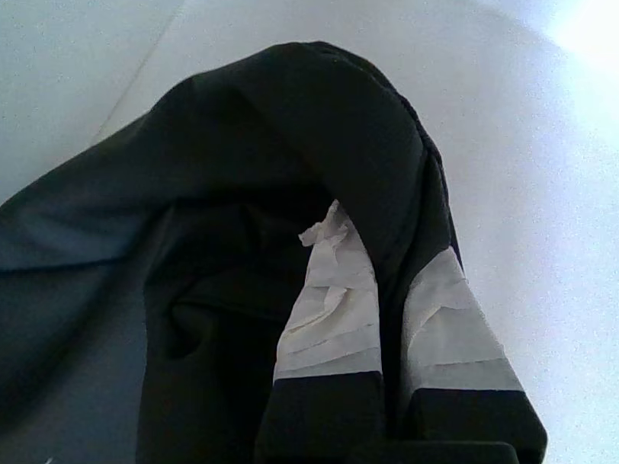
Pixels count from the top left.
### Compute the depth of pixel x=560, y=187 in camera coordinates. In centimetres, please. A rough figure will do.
roughly 50 cm

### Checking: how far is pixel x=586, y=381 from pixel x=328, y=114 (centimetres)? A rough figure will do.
roughly 44 cm

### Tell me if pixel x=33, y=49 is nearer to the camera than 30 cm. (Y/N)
Y

